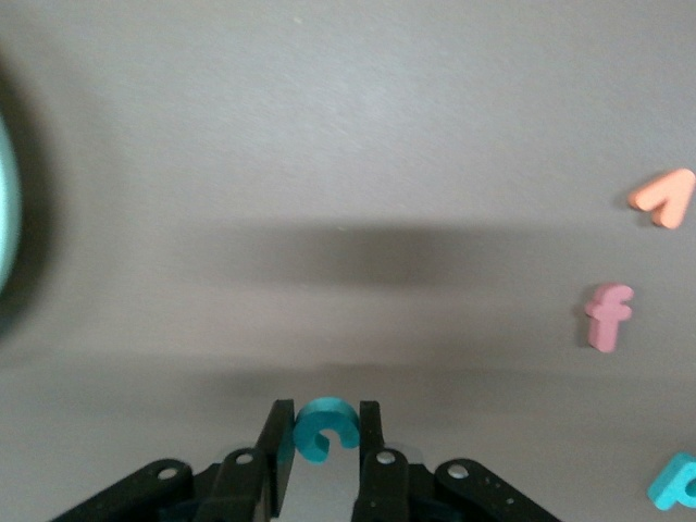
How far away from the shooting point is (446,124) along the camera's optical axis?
0.187 meters

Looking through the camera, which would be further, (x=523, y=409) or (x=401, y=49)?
(x=523, y=409)

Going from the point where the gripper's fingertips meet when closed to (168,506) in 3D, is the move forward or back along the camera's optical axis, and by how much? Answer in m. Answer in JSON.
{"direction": "back", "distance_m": 0.062}

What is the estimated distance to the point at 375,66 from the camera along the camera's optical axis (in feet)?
0.602

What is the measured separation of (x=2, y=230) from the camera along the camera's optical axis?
176mm

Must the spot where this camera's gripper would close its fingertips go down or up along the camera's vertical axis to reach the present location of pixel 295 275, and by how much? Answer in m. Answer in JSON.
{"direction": "up", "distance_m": 0.058}

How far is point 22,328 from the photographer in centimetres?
21.6

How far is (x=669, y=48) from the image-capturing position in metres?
0.177

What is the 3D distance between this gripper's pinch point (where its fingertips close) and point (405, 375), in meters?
0.062

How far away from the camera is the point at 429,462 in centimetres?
22.4

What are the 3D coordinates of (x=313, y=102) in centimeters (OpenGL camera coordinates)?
(-1.7, 7.3, -18.8)

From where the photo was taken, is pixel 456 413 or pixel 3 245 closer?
pixel 3 245

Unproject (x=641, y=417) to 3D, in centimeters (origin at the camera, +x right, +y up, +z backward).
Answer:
(14.8, -7.7, -21.3)

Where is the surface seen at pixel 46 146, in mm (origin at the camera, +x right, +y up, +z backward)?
(-143, 56, -196)

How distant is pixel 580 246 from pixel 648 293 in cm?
4.1

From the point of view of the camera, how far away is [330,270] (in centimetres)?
20.4

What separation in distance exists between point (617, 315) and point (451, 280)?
0.078m

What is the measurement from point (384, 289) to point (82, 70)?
0.171 m

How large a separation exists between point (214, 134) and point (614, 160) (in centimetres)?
18.1

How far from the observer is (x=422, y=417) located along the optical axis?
0.218m

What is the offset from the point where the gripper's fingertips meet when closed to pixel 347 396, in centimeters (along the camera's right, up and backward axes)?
(0.8, -0.5, -5.3)

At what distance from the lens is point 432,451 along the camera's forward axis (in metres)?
0.222

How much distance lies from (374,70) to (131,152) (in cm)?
11.8

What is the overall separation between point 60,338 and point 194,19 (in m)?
0.171

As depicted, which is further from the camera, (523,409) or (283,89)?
(523,409)
